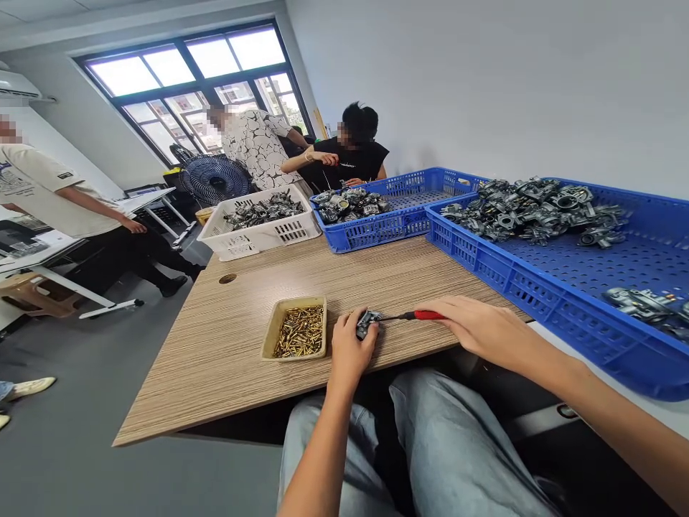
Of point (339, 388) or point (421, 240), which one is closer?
point (339, 388)

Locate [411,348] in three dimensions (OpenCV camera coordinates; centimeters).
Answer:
(12.5, 22.2, 42.2)

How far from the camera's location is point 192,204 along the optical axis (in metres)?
4.169

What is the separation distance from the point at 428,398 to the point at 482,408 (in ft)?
0.454

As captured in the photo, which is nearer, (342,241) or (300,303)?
(300,303)

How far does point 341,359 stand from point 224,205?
1.214 metres

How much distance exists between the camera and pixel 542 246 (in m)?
0.587

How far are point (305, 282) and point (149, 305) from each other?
2162 millimetres

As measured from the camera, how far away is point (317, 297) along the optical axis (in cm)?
54.0

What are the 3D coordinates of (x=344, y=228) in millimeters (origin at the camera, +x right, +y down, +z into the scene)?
(-1, -121, 690)

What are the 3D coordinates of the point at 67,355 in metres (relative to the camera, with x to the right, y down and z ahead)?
(-2.126, 0.979, 1.767)

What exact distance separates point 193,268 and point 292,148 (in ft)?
5.294

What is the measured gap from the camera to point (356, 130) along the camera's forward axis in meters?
1.104

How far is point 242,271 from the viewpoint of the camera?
78.5cm

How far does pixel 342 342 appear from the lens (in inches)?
15.82

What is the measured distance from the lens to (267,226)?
0.803 m

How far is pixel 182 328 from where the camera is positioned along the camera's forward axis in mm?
603

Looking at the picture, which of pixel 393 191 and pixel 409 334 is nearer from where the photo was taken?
pixel 409 334

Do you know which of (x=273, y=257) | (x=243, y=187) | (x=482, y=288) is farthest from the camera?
(x=243, y=187)

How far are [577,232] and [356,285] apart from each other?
0.624 m

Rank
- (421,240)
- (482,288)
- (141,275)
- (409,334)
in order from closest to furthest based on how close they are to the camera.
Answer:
(409,334)
(482,288)
(421,240)
(141,275)

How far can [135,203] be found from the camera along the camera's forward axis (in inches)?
113.56

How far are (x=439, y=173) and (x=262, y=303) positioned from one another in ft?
3.310
